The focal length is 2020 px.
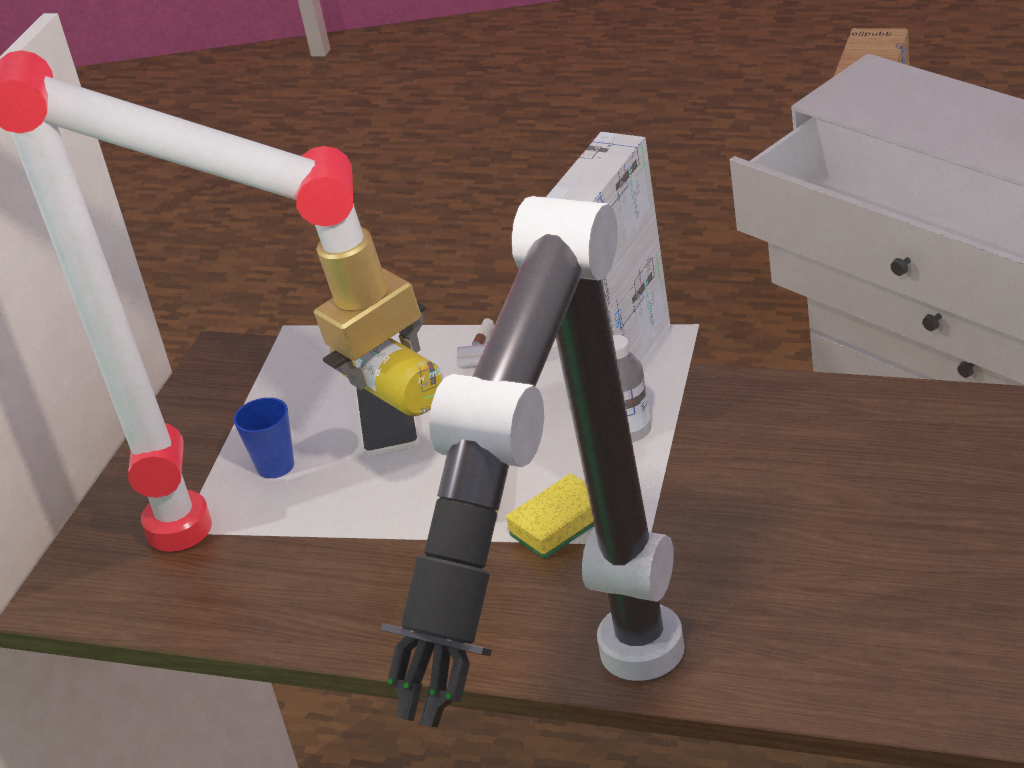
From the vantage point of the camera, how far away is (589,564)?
2025 mm

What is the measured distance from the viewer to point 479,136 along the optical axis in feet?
16.03

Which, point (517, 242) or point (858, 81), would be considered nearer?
point (517, 242)

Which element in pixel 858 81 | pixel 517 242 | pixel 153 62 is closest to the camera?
pixel 517 242

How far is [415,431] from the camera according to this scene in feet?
8.10

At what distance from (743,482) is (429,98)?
292.5cm

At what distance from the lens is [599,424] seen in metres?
1.89

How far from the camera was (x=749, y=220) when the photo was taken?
3268 mm

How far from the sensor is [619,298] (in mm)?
2406

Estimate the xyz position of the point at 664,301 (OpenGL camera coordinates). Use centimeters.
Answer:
(19.1, 10.3, -252.8)

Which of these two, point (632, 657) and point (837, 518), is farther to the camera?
point (837, 518)

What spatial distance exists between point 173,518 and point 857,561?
0.79 meters

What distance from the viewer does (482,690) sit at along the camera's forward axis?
2.11 m

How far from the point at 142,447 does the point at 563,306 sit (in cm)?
74.2

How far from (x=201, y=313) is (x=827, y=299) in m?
1.64

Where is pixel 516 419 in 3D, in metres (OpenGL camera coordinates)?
(0.004, -0.029, -1.628)

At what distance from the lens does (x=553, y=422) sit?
2.46 metres
